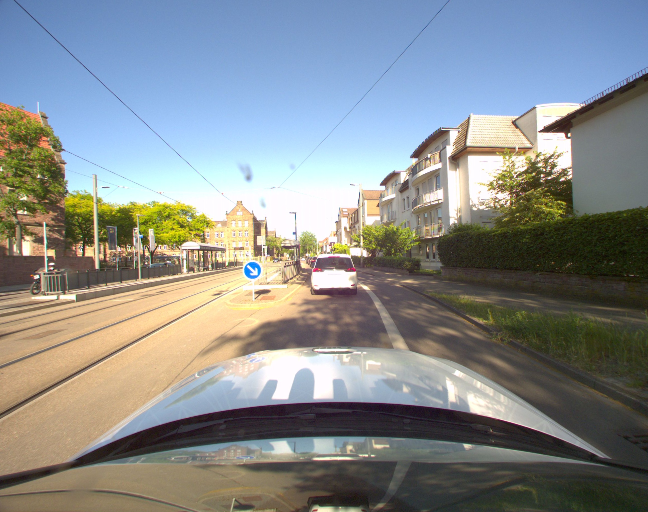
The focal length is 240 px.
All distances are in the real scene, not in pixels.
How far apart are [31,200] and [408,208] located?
137ft

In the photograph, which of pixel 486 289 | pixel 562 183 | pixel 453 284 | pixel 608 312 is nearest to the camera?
pixel 608 312

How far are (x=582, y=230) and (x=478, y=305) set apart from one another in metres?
3.36

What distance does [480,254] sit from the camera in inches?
391

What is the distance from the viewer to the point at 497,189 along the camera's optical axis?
14.4 meters

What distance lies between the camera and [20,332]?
5.72 meters

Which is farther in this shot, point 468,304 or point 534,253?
point 534,253

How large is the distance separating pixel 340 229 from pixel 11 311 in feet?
187

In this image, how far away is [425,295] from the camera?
9050 mm

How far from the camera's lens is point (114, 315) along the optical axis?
7185 millimetres

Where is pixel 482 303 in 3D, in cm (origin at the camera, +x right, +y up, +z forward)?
(418, -130, 657)

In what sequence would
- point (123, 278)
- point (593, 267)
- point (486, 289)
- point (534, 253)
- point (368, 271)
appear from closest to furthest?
point (593, 267)
point (534, 253)
point (486, 289)
point (123, 278)
point (368, 271)

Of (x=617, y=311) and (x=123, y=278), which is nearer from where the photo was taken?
(x=617, y=311)

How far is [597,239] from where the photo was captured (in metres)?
6.02

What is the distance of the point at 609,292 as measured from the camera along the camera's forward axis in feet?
19.4

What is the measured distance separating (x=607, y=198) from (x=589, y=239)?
6127mm

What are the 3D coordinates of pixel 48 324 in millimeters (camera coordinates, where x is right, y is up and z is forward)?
(-7443, -1824, 6447)

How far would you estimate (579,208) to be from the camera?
10790 mm

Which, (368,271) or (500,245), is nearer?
(500,245)

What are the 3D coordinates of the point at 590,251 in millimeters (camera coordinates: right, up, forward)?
(6661, 69, 6166)

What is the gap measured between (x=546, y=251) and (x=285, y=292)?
28.7 feet

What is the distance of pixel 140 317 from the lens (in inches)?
268

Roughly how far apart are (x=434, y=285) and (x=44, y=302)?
15585 mm
